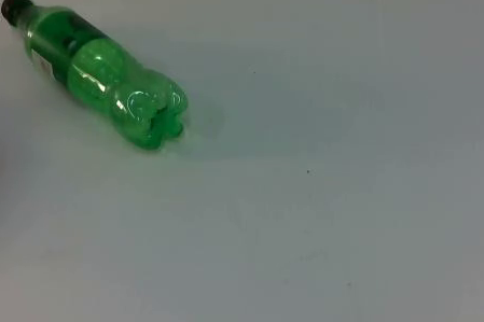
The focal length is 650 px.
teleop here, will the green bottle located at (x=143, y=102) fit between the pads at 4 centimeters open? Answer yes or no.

No.

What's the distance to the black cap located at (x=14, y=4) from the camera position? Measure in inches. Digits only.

25.0

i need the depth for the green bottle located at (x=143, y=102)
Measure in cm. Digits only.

52.2

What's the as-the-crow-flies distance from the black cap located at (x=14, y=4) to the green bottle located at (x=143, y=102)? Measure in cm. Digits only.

21.2

